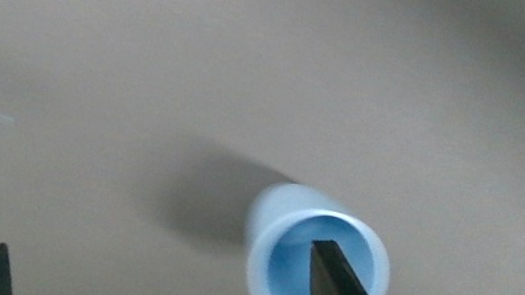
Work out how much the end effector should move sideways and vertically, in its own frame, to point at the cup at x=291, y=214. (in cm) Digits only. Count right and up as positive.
(7.5, -4.4)

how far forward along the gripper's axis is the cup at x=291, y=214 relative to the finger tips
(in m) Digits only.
0.177

